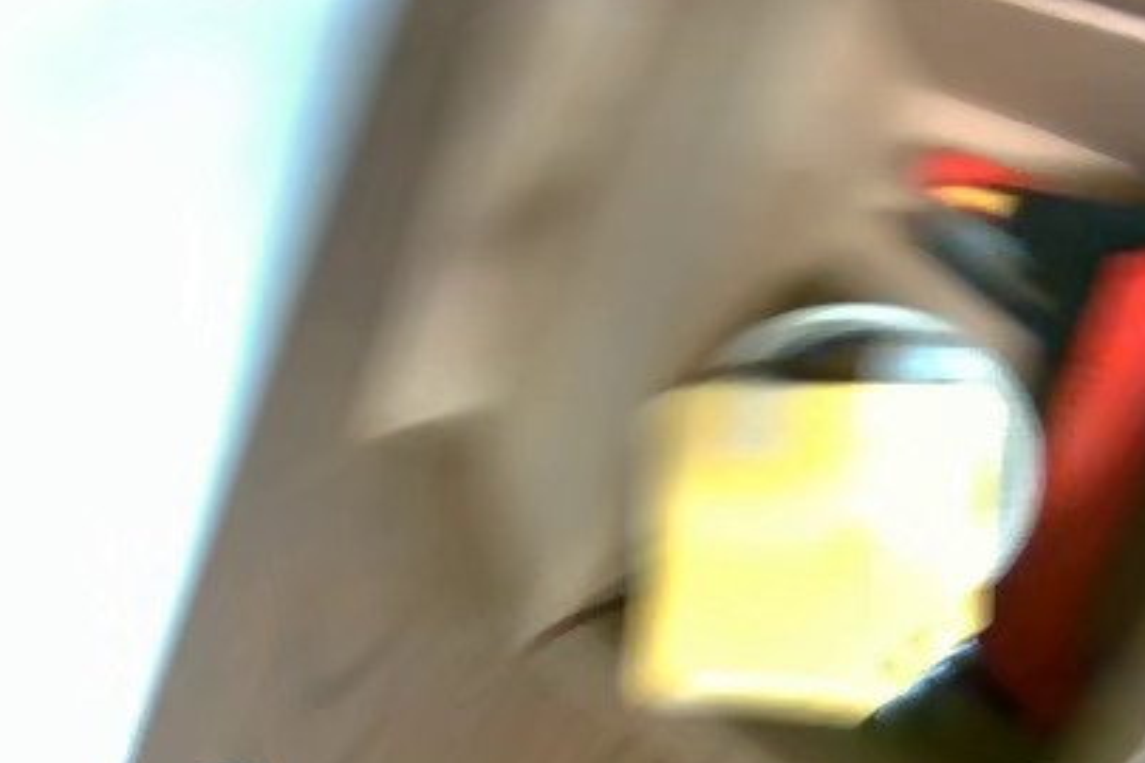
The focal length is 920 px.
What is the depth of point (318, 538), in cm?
42.7
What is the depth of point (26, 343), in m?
0.351
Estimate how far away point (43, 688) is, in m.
0.446
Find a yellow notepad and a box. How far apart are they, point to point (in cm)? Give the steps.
Yellow notepad: pixel (824, 495), depth ≈ 21.3 cm
Box: pixel (798, 83), depth ≈ 30.7 cm
Offset across the image ≈ 13.9 cm
Depth offset = 30.7 - 21.3 = 9.4 cm
Distance = √(offset across the image² + depth offset²) = √(13.9² + 9.4²) = 16.8 cm
